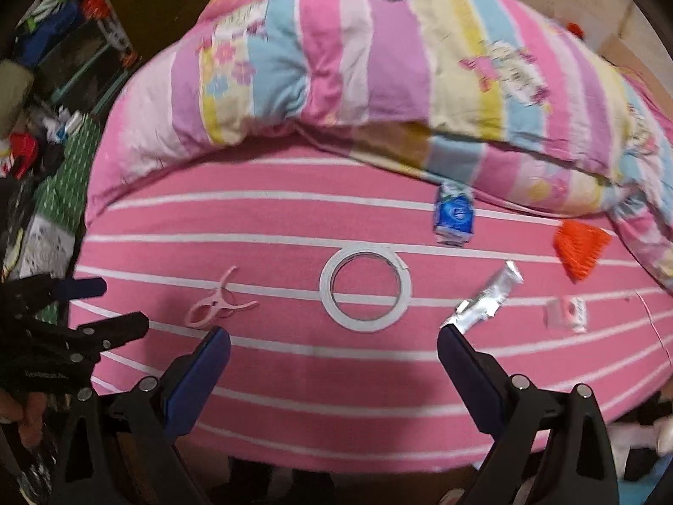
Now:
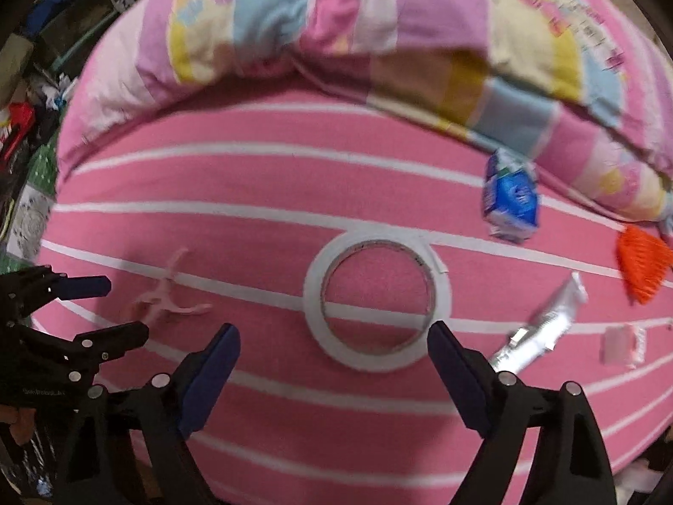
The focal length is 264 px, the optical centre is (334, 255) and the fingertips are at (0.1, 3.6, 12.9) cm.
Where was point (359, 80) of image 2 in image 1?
[343, 140]
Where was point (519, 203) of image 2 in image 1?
[457, 219]
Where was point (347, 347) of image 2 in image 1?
[350, 319]
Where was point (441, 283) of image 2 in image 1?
[404, 276]
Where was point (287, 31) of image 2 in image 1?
[291, 107]
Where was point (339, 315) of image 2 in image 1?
[343, 300]
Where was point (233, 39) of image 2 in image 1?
[254, 114]
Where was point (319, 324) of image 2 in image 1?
[332, 307]
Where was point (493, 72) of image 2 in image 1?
[434, 132]
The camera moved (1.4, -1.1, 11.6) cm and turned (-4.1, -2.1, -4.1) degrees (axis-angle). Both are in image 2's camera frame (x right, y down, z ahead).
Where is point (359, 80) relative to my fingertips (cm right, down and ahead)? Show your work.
Match in image 1: (343, 140)
Lens distortion: too large to triangulate
Depth by eye ~ 22.0 cm
Right of the camera ~ 2.5 cm
Down from the camera ~ -17.4 cm
Offset = (right, down, depth) - fingertips = (2.5, -17.4, 22.0) - (0.1, 3.6, 12.9) = (2.4, -21.0, 9.1) cm
Between the fingers? no
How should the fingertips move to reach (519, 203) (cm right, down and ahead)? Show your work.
Match in image 1: (457, 219)
Lens distortion: too large to triangulate
Depth by eye ~ 17.8 cm
Right of the camera ~ 15.6 cm
Down from the camera ~ -4.4 cm
Offset = (right, down, depth) - fingertips = (15.6, -4.4, 17.8) - (0.1, 3.6, 12.9) = (15.5, -8.0, 4.9) cm
Between the fingers? no
